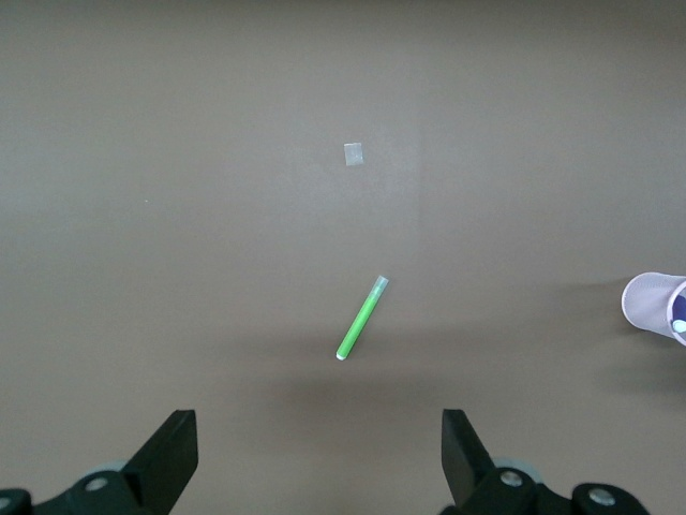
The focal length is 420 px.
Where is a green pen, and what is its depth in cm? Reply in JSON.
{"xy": [361, 318], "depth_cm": 57.9}
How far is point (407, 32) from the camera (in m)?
0.561
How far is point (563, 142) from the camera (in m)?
0.563
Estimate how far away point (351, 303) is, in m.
0.587
